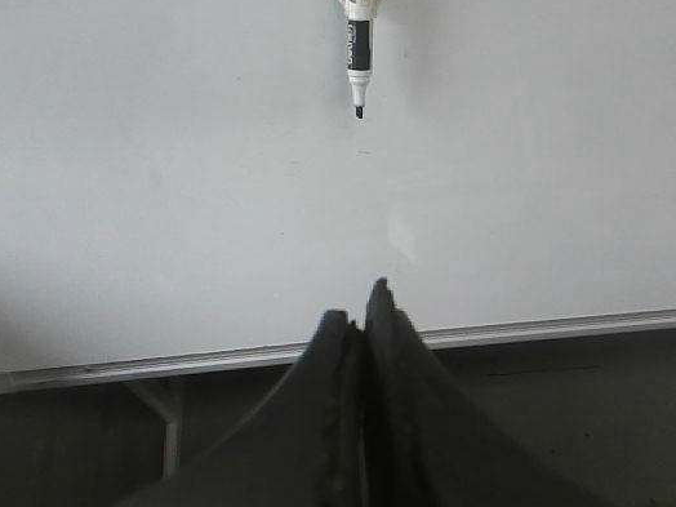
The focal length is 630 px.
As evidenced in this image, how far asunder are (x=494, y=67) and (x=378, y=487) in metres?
0.35

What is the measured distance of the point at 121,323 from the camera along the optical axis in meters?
0.48

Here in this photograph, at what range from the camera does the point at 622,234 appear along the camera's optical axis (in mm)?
458

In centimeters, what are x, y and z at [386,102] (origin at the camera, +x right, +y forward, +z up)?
(3.1, 40.1, 9.7)

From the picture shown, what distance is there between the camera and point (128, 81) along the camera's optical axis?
389 mm

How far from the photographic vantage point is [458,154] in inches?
16.62

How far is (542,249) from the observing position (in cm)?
46.3

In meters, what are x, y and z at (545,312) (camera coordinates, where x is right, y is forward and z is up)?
(0.162, 0.493, -0.046)

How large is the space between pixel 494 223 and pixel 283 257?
0.507ft

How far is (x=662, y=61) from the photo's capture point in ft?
1.28

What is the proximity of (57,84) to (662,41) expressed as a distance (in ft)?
1.23

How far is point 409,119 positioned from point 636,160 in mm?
163

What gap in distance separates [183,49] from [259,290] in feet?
0.59

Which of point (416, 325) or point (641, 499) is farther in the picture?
point (641, 499)

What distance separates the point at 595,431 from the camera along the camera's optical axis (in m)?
1.12

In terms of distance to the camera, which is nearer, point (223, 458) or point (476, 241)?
point (223, 458)

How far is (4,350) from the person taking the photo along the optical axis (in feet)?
1.62

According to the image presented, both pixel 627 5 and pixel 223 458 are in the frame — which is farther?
pixel 627 5

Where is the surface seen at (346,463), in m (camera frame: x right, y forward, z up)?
(0.001, 0.074, -0.024)

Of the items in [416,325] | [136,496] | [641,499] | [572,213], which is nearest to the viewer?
[136,496]

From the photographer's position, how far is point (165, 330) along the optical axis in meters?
0.49

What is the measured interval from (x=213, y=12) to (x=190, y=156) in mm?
95

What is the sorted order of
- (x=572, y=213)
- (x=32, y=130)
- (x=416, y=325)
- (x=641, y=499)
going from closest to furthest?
(x=32, y=130) → (x=572, y=213) → (x=416, y=325) → (x=641, y=499)
